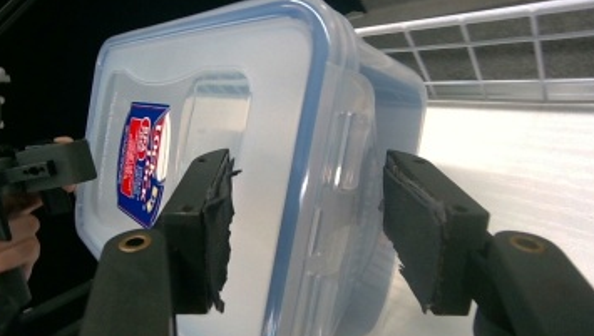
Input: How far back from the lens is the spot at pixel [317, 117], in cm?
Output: Around 9.4 cm.
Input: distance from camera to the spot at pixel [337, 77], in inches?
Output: The spot at pixel [337, 77] sits about 3.8 in away.
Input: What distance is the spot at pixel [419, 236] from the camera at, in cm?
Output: The camera is 8.2 cm from the spot at pixel [419, 236].
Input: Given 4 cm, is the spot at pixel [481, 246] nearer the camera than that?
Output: Nope
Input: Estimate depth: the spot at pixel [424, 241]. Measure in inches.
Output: Maybe 3.2 in.
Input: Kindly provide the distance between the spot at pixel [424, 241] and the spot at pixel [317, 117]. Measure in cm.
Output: Just about 3.9 cm.
